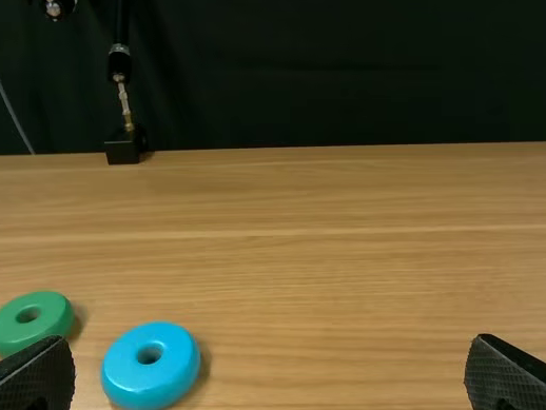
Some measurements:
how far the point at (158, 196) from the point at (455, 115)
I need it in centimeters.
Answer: Approx. 50.2 centimeters
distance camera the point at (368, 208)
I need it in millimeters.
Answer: Approx. 458 millimeters
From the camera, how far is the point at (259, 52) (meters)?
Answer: Approx. 0.650 meters
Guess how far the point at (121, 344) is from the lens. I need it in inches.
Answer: Approx. 10.7 inches
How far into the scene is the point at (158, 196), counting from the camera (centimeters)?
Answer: Approx. 49.4 centimeters
